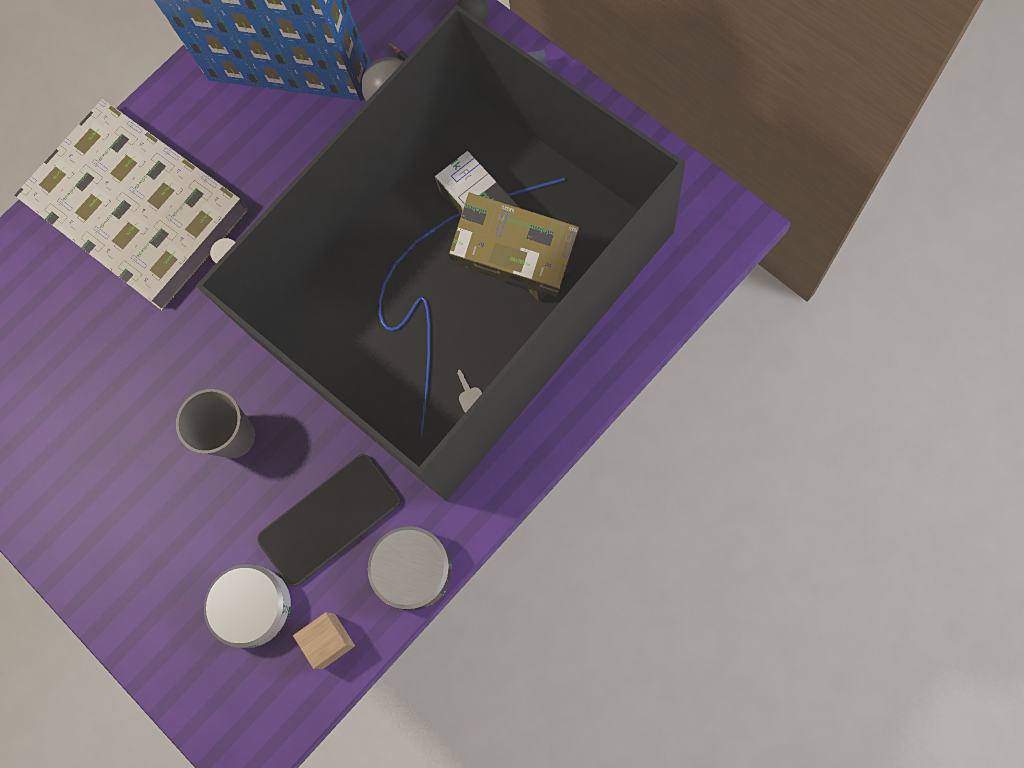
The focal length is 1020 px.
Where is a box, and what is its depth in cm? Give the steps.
Location: (513, 244)
Endpoints: (457, 227), (567, 261)
Apparent size = √((567 − 457)² + (261 − 227)²) = 115 px
Real size ≈ 11.7 cm
Depth = focal length × real size ÷ apparent size = 1020 × 11.7 ÷ 115 = 103.8 cm
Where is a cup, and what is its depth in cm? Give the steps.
Location: (214, 425)
Endpoints: (177, 416), (253, 428)
Apparent size = √((253 − 177)² + (428 − 416)²) = 77 px
Real size ≈ 8.0 cm
Depth = focal length × real size ÷ apparent size = 1020 × 8.0 ÷ 77 = 106.0 cm
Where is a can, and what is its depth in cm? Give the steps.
Location: (409, 568)
Endpoints: (368, 568), (451, 568)
Apparent size = 451 − 368 = 83 px
Real size ≈ 8.7 cm
Depth = focal length × real size ÷ apparent size = 1020 × 8.7 ÷ 83 = 106.9 cm
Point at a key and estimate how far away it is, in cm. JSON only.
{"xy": [468, 394], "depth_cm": 113.3}
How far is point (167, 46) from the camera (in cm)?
221.2
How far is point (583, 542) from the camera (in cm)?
185.8
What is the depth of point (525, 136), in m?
1.213
